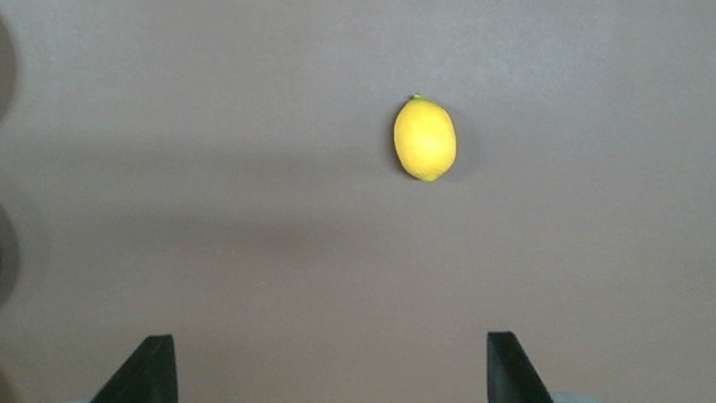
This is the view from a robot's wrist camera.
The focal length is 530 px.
- TCP lateral offset to the lemon: Right 7 centimeters.
- forward gap from the fingertips along the gripper's pointing direction to the lemon: 39 centimeters.
